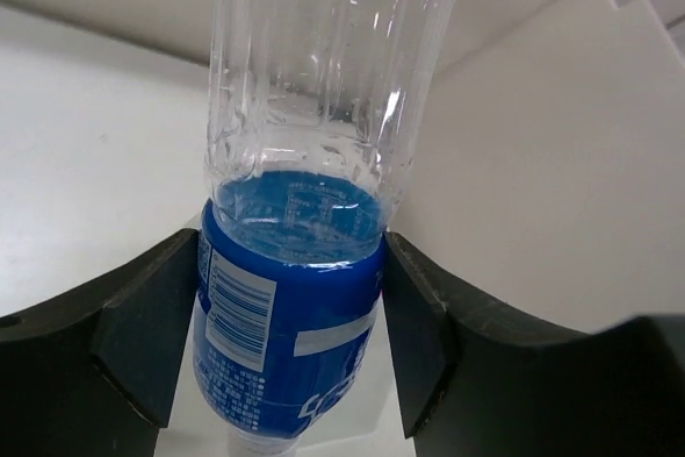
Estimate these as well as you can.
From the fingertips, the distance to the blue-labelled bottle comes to 4 centimeters.
